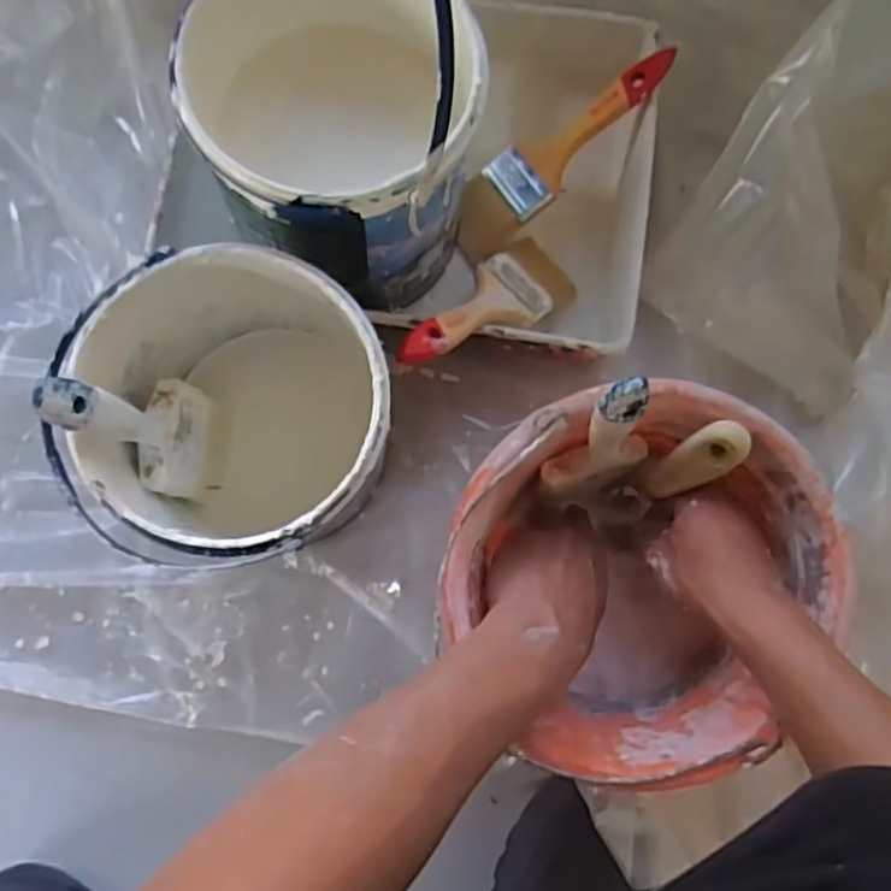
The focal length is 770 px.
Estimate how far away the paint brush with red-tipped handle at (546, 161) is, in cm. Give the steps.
Edge pixels: (462, 252), (674, 46)
Actual size ≈ 23.8 cm
Size in the image = √((674 - 462)² + (252 - 46)²) = 296 px
Distance = focal length × actual size / size in the image = 770 × 23.8 / 296 = 61.9 cm
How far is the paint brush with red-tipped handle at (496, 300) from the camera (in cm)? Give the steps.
Edge pixels: (400, 360), (556, 264)
Actual size ≈ 14.0 cm
Size in the image = √((556 - 400)² + (360 - 264)²) = 183 px
Distance = focal length × actual size / size in the image = 770 × 14.0 / 183 = 58.9 cm
